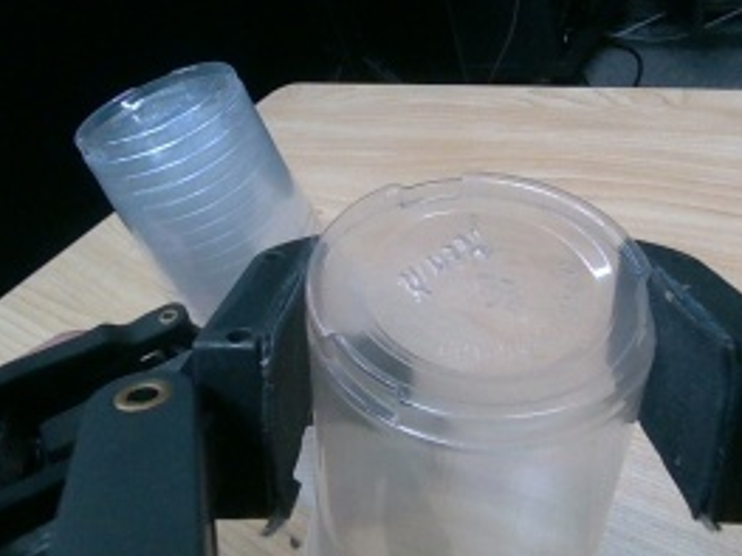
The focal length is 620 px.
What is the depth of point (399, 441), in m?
0.08
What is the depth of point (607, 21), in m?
1.89
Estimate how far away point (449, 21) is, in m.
1.57
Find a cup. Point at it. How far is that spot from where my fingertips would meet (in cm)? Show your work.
Where the fingertips would meet: pixel (456, 294), depth: about 11.2 cm
Cup: pixel (481, 328), depth: about 8.5 cm
Ahead = object depth - fingertip depth = 8.5 - 11.2 = -2.7 cm
Right of the fingertips: about 0.1 cm
Down from the fingertips: about 0.3 cm
Total distance = sqrt(ahead^2 + right^2 + down^2) = sqrt((-2.7)^2 + 0.1^2 + 0.3^2) = 2.7 cm
